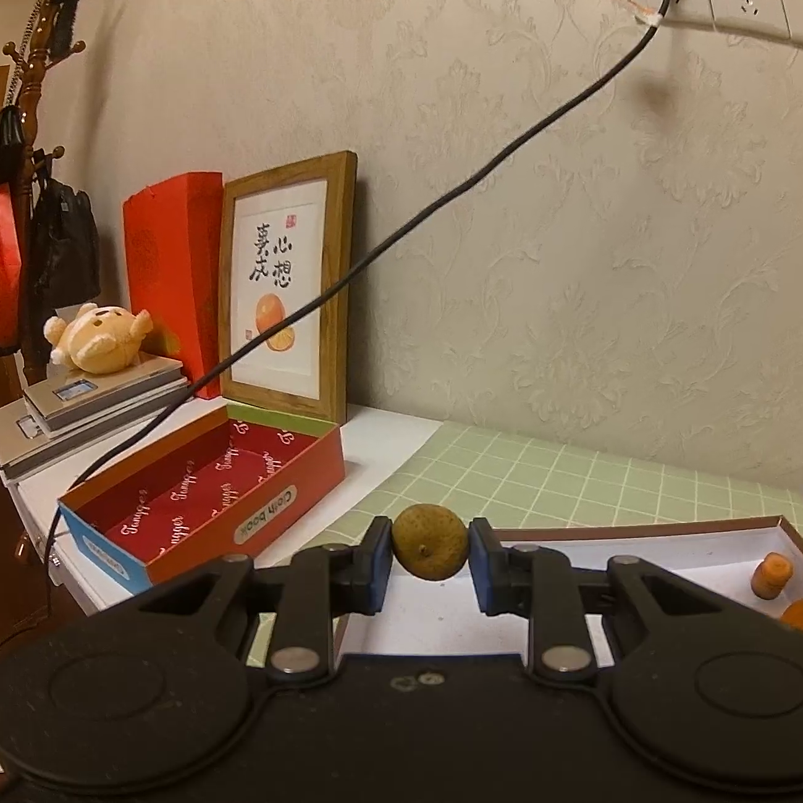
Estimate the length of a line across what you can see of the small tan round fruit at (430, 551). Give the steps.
Actual span ≈ 2.5 cm
Edges: (430, 504), (430, 580)
Apparent span = 580 - 504 = 76 px
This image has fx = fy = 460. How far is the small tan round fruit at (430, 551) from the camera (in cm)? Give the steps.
Distance = focal length · actual span / apparent span = 460 · 2.5 / 76 = 15.1 cm
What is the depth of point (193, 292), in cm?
62.1
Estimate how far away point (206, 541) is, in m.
0.295
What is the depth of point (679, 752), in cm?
3.8
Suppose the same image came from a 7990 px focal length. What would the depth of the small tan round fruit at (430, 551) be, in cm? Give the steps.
Distance = focal length · actual span / apparent span = 7990 · 2.5 / 76 = 262.8 cm
